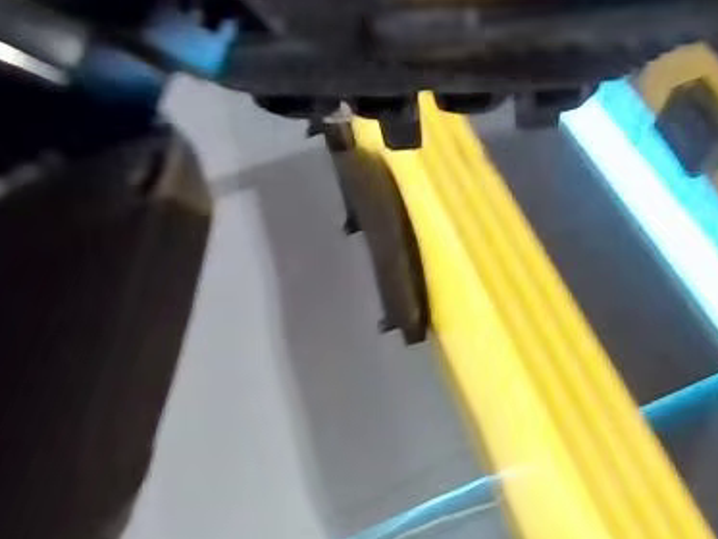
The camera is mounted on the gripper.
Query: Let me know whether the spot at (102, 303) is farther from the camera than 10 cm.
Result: No.
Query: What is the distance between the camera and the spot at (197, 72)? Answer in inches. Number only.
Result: 2.5
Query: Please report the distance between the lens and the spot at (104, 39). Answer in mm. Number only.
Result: 52
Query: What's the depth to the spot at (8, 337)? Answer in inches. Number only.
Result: 1.9
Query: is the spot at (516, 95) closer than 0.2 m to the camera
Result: Yes.
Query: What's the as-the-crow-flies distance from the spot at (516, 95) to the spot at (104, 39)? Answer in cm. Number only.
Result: 5.4
